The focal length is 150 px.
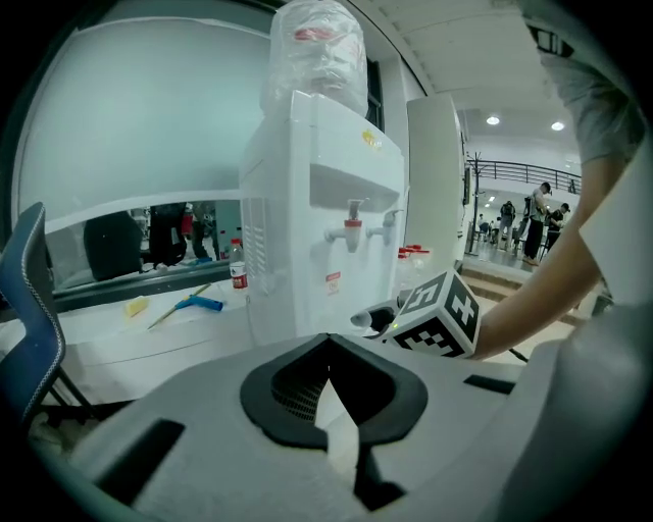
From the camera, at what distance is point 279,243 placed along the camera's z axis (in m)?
0.193

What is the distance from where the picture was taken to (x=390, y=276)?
0.377 meters

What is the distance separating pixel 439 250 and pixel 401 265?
0.499 metres

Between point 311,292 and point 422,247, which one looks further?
point 422,247

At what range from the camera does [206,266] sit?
2.404ft

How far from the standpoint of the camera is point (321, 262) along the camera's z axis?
0.247 m

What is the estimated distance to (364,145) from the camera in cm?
20.3

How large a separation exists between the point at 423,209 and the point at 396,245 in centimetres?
105.9

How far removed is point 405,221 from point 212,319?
4.810ft

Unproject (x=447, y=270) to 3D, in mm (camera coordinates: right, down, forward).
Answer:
(131, 13, 141)

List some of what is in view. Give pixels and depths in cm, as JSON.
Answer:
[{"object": "dispenser", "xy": [306, 204], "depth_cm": 17.3}]

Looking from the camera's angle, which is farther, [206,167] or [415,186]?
[415,186]

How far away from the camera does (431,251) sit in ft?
3.416

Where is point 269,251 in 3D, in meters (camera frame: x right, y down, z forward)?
(-0.085, -0.012, 0.223)

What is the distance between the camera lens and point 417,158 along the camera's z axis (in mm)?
1054

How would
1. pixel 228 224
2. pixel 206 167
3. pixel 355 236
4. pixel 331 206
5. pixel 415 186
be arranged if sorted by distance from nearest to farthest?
pixel 355 236 < pixel 331 206 < pixel 206 167 < pixel 228 224 < pixel 415 186

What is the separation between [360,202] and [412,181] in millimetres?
1324

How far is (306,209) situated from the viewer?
174 millimetres
